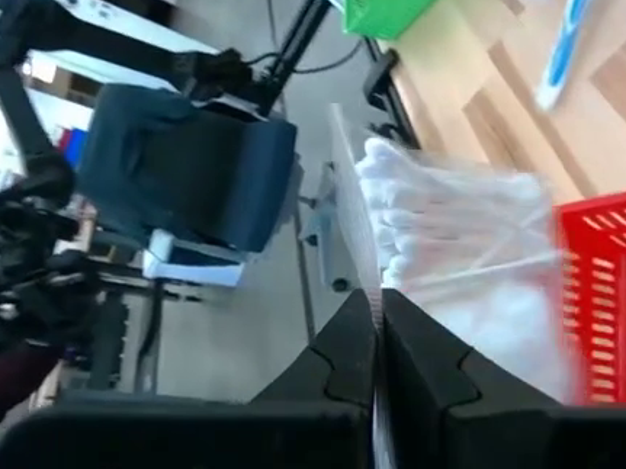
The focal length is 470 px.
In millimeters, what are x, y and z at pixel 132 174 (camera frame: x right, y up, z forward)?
(-689, 229, 1829)

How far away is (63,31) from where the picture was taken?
25.65 inches

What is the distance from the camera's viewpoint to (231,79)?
31.52 inches

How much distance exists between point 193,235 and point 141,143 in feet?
1.340

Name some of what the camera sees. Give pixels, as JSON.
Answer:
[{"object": "clear swab packet", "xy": [362, 240]}]

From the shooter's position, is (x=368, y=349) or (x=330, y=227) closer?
(x=368, y=349)

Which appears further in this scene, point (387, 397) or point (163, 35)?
point (163, 35)

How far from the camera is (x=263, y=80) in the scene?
0.824 metres

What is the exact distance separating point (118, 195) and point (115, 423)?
1.923 metres

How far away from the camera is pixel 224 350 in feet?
10.208

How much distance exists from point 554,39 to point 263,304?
8.406ft

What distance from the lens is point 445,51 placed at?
1.446 ft

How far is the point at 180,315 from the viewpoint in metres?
4.207

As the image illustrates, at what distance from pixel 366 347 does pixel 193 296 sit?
4.077m

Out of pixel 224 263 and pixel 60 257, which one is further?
pixel 224 263

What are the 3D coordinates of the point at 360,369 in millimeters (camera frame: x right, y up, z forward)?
(7, -19, 68)

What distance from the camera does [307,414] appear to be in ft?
0.116

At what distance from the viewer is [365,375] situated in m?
0.066
